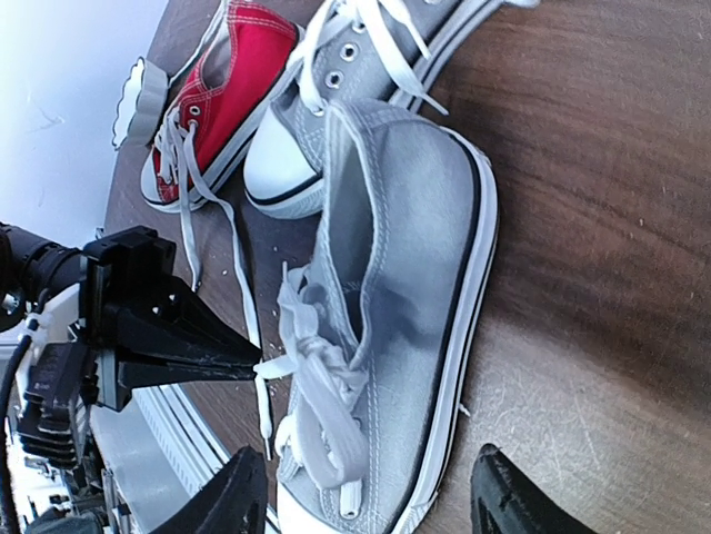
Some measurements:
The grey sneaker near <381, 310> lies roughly 6.8 cm from the fingertips.
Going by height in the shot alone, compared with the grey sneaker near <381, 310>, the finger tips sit lower.
